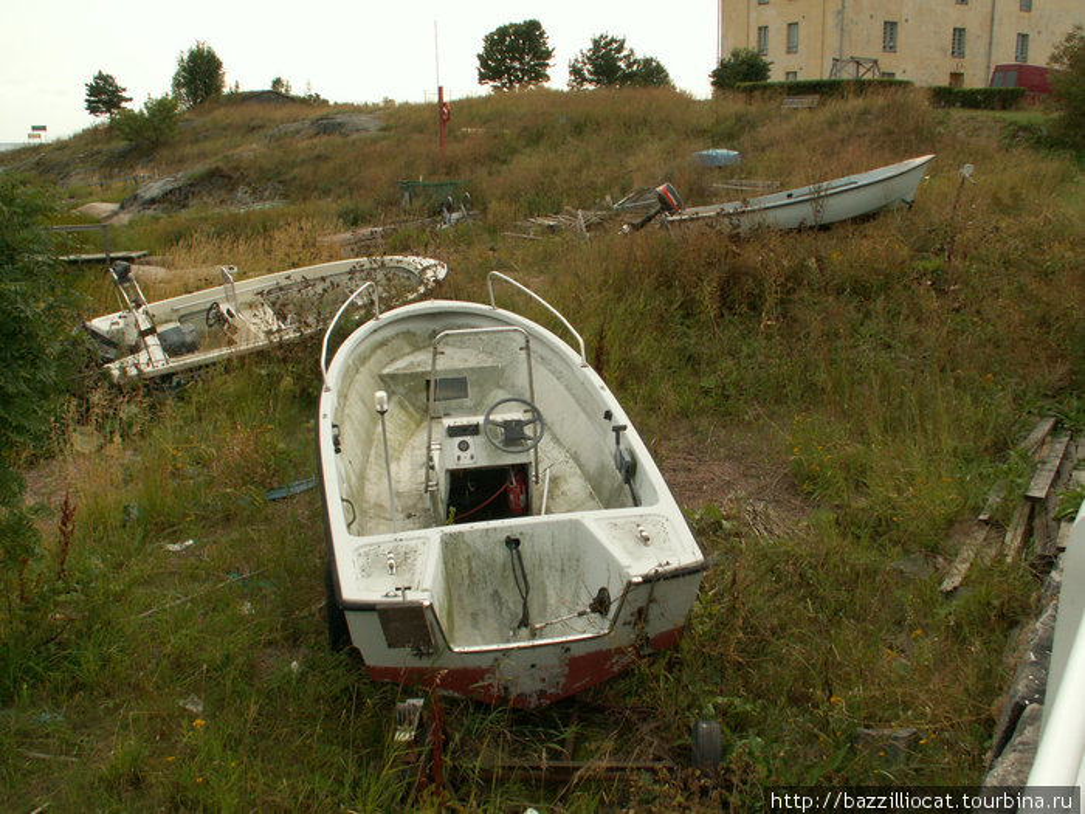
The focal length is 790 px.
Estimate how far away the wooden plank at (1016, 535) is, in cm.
441.8
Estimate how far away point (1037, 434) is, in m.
5.410
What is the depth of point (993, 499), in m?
4.777
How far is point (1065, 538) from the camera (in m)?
4.070
